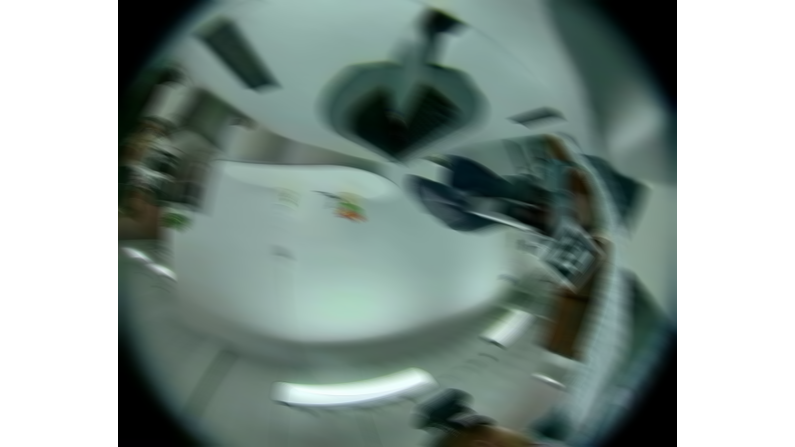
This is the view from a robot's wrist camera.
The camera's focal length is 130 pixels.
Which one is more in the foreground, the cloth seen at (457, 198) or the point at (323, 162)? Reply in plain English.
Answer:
Measured from the camera, the closer of the cloth seen at (457, 198) and the point at (323, 162) is the cloth seen at (457, 198).
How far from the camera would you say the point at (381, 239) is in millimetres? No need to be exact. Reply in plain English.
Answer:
The point at (381, 239) lies at roughly 1237 millimetres from the camera.
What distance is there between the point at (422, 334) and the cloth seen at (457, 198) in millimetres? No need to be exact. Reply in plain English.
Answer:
The real-world distance between the point at (422, 334) and the cloth seen at (457, 198) is approximately 1869 millimetres.
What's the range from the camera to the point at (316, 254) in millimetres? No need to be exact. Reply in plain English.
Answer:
From the viewpoint of this photo, the point at (316, 254) is 1008 millimetres away.
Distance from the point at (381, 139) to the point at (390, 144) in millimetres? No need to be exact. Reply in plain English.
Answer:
Straight-line distance, the point at (390, 144) to the point at (381, 139): 11 millimetres.
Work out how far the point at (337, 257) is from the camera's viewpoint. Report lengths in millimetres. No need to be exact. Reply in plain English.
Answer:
The camera is separated from the point at (337, 257) by 1076 millimetres.
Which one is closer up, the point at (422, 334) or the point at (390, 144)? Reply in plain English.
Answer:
Of the point at (422, 334) and the point at (390, 144), the camera is closer to the point at (390, 144).
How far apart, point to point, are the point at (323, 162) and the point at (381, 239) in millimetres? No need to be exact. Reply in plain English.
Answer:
The 3D distance between the point at (323, 162) and the point at (381, 239) comes to 828 millimetres.
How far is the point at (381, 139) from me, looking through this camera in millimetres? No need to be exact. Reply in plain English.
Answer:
The camera is separated from the point at (381, 139) by 85 millimetres.
